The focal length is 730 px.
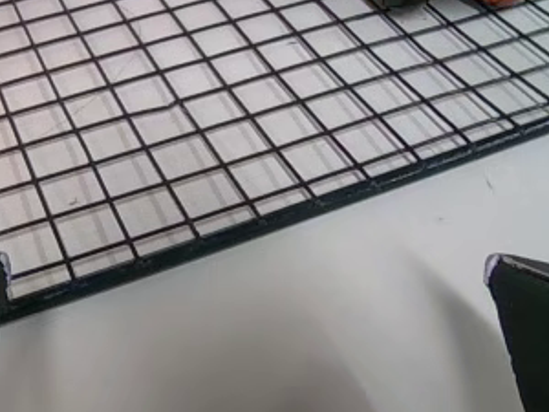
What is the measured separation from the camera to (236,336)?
129 millimetres

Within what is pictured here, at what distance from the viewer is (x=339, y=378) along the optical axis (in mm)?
124

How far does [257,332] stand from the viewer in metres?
0.130

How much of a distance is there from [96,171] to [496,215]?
0.084 m

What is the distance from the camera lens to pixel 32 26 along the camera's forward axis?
0.645ft

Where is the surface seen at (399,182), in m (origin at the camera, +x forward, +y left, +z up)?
(0.157, -0.026, 0.005)

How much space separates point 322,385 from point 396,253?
3.3 cm

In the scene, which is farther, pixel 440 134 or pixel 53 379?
pixel 440 134

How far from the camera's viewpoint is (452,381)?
4.92 inches

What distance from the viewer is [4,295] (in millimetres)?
105

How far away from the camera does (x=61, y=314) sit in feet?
0.426

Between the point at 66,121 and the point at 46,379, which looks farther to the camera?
the point at 66,121

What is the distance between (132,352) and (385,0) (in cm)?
11.8

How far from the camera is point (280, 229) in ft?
0.483

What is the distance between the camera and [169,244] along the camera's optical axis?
14.3cm

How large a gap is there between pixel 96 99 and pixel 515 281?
0.112 metres

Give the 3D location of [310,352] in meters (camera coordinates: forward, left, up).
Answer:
(0.127, -0.006, -0.026)

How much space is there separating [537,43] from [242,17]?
0.076 m

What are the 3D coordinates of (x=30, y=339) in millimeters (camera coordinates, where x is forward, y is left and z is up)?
(126, 44, -24)

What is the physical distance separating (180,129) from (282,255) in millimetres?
44
